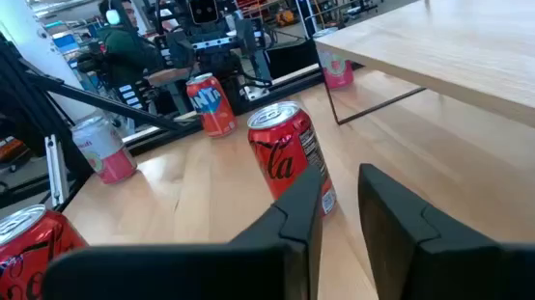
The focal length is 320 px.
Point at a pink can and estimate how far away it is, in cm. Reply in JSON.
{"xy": [98, 140], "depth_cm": 55.4}
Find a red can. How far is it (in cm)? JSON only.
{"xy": [40, 235], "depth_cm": 25.7}
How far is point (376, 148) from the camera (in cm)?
43.0
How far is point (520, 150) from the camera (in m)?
0.34
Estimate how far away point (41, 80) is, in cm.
60.7
